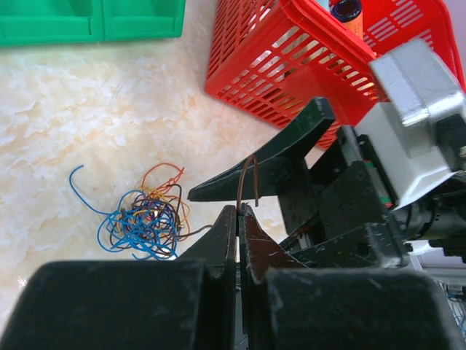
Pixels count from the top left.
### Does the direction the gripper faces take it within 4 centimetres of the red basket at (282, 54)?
Nope

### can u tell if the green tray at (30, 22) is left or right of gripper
left

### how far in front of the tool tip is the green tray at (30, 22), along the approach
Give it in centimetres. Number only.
23.6

